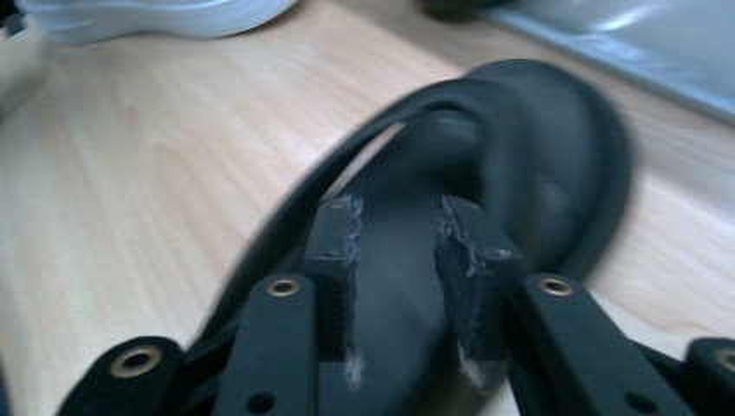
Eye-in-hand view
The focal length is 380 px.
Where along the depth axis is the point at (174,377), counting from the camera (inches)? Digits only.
2.2
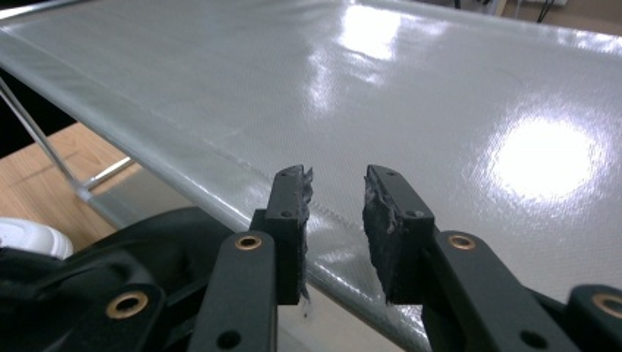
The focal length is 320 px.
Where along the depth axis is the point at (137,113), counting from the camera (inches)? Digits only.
6.7
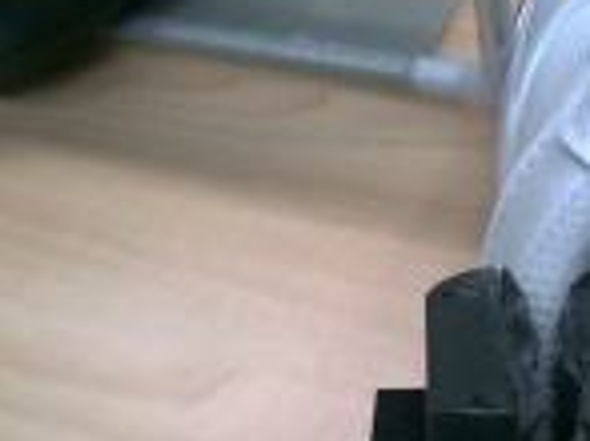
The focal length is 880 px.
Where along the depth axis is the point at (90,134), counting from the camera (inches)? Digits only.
12.1
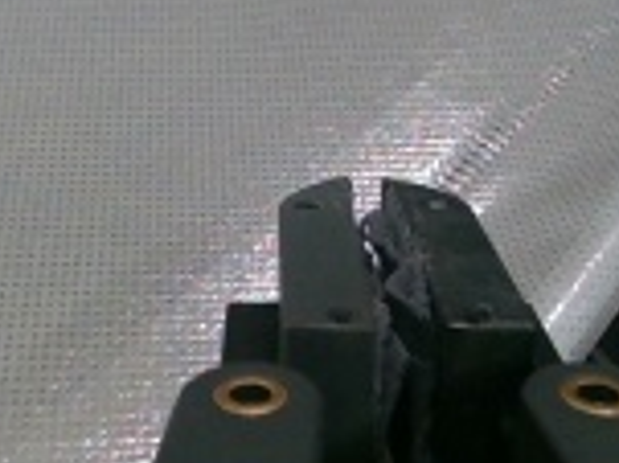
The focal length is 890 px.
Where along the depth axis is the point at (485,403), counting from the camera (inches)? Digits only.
3.2
